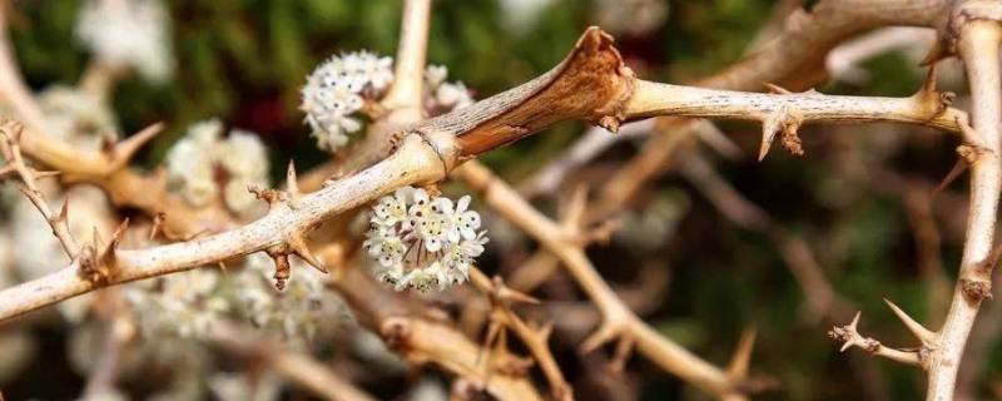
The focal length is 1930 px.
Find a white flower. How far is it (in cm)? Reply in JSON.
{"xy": [423, 239], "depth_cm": 35.2}
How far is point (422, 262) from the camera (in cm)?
35.5
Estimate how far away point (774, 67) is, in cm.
43.9
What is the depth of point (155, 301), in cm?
45.6
